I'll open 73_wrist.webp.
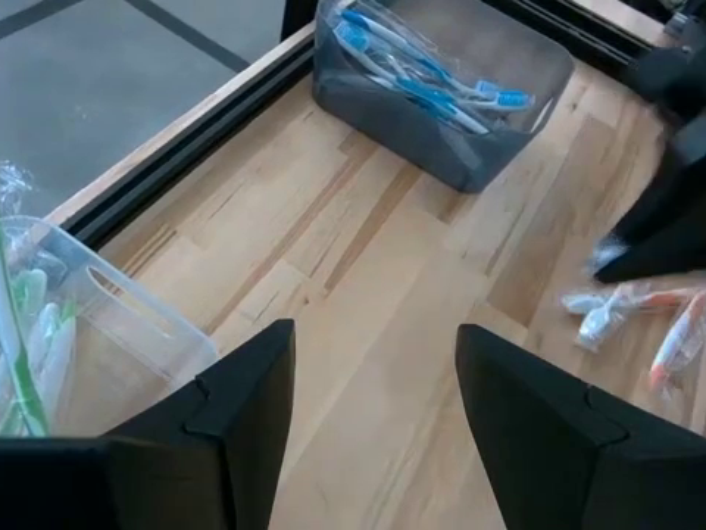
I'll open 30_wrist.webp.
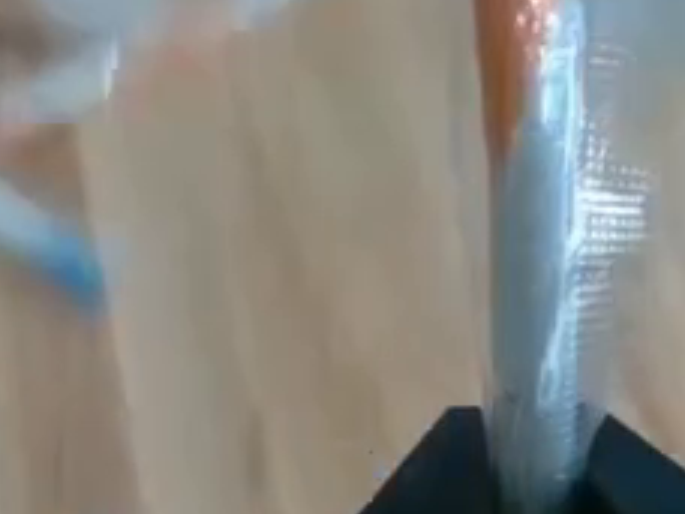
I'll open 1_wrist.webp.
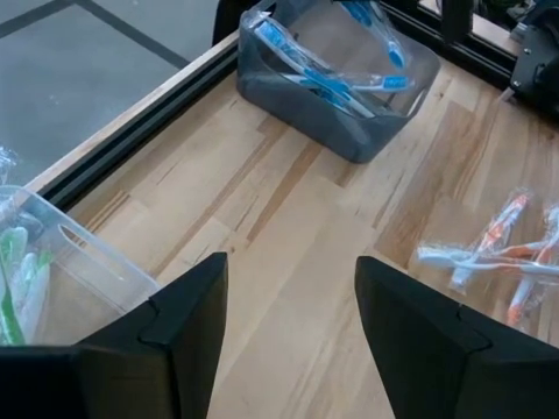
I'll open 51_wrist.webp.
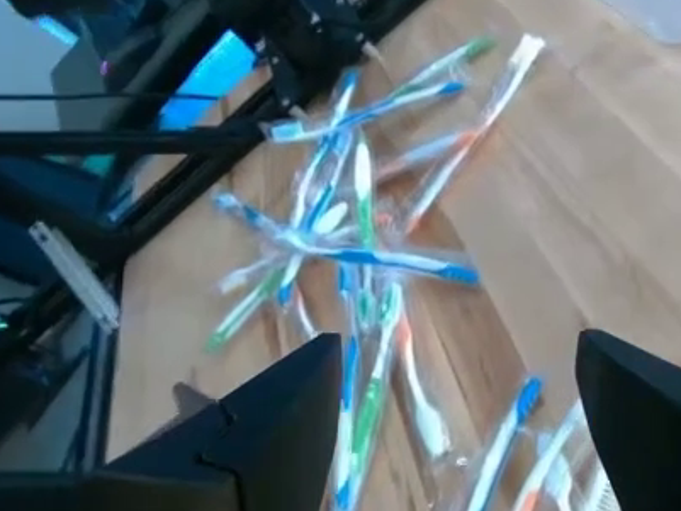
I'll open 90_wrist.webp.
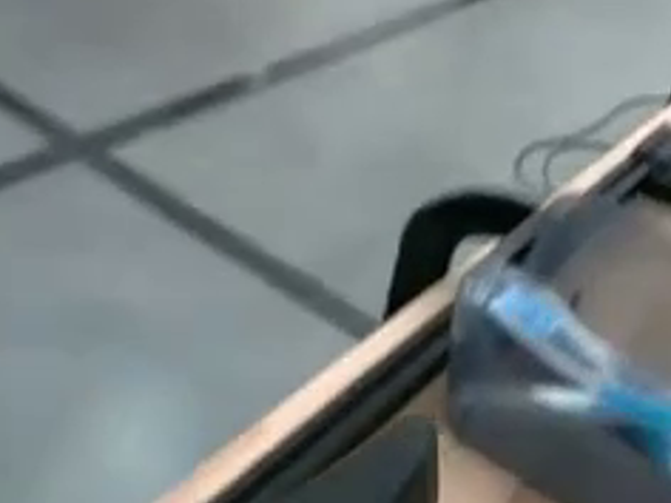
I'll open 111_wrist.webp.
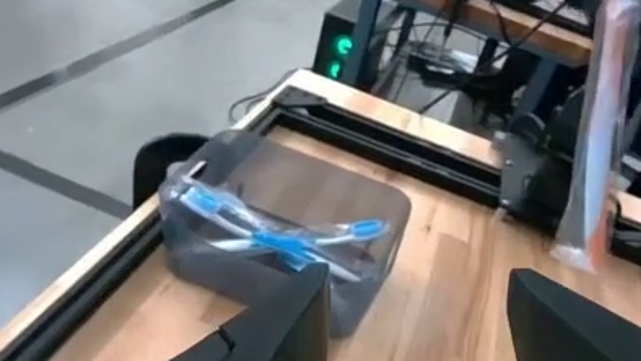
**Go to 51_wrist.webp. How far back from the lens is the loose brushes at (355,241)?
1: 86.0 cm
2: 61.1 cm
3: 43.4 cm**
3: 43.4 cm

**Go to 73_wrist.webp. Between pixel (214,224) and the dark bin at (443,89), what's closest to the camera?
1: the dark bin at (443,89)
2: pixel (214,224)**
2: pixel (214,224)

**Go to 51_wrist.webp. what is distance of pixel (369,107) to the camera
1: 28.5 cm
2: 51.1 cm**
2: 51.1 cm

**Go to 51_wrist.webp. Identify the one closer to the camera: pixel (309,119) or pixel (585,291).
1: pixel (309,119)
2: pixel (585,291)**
2: pixel (585,291)

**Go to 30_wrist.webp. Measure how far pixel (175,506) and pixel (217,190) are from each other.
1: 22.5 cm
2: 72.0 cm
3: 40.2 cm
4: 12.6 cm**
4: 12.6 cm

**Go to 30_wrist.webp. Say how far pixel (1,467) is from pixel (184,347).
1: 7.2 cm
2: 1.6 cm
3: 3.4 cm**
1: 7.2 cm

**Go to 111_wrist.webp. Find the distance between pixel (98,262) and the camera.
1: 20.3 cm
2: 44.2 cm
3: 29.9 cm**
2: 44.2 cm

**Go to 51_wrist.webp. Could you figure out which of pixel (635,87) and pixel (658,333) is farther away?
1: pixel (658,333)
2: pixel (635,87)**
2: pixel (635,87)

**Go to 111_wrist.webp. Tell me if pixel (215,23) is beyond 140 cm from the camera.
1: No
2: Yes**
2: Yes

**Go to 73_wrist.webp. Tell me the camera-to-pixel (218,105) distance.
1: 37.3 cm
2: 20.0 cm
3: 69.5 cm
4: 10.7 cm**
1: 37.3 cm

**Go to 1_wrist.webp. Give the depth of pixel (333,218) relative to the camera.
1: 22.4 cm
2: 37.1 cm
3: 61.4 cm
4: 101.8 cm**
2: 37.1 cm

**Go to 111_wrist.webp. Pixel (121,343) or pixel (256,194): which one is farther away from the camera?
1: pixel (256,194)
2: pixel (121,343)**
1: pixel (256,194)

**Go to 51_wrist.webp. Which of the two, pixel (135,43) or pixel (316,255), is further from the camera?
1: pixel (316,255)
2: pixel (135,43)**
2: pixel (135,43)

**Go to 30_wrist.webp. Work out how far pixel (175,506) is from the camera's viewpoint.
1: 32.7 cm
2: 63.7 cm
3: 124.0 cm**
1: 32.7 cm

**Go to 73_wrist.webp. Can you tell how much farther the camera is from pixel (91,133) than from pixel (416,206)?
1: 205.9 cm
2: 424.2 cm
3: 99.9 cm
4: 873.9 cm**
3: 99.9 cm

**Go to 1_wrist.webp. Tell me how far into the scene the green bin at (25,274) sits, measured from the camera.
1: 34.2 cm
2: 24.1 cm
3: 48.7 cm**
2: 24.1 cm

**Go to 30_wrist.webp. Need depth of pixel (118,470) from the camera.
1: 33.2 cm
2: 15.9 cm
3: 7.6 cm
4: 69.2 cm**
1: 33.2 cm

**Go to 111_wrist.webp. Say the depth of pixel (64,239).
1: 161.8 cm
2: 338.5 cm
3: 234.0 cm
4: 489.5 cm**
1: 161.8 cm

